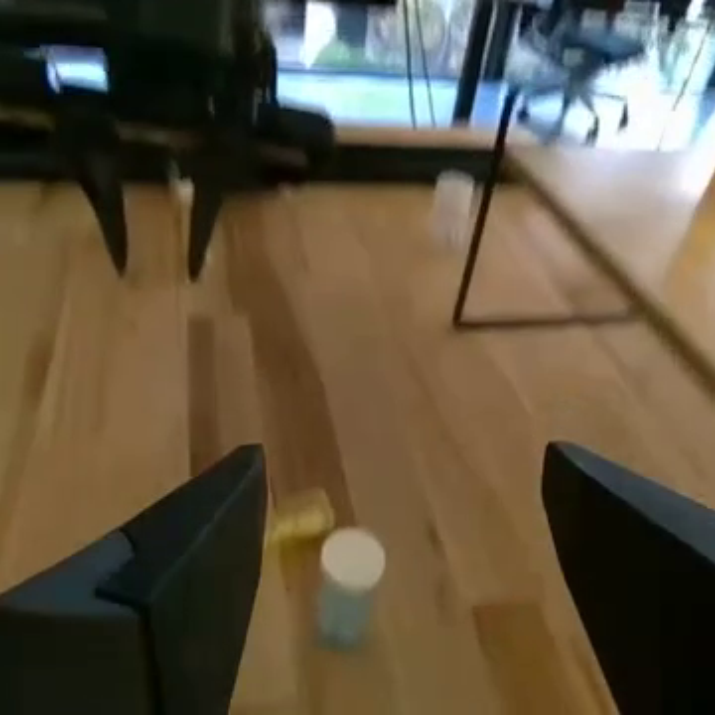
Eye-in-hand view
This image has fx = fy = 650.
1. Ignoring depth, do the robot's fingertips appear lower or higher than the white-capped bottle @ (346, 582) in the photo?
higher
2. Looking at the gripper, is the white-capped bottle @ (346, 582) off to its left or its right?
left
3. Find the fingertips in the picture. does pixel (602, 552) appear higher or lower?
lower
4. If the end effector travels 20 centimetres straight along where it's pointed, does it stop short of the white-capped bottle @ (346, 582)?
no
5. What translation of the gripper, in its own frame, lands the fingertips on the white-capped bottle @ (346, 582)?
left: 1.4 centimetres, down: 11.8 centimetres, forward: 11.3 centimetres
